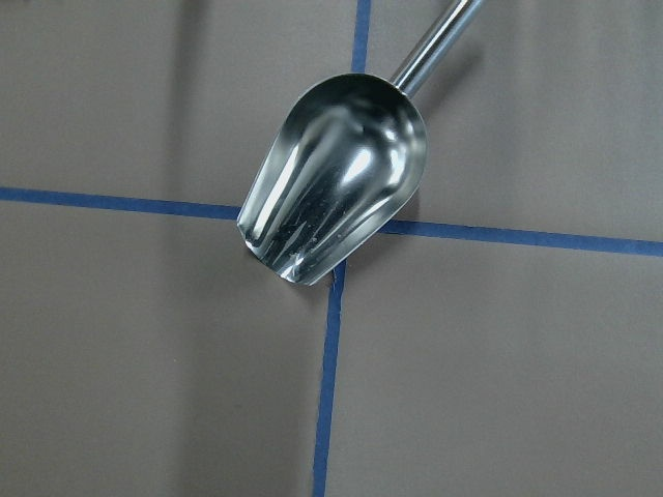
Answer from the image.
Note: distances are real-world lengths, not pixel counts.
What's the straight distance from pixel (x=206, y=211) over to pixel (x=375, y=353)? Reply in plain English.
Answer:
Estimated: 16.1cm.
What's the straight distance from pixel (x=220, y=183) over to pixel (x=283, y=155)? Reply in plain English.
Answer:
Estimated: 6.3cm.
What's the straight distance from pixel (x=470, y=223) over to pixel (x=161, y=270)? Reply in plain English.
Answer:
Estimated: 22.8cm.
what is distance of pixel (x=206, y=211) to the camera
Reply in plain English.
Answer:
35.4cm from the camera.
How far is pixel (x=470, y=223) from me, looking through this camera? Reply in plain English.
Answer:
Around 34.0cm.
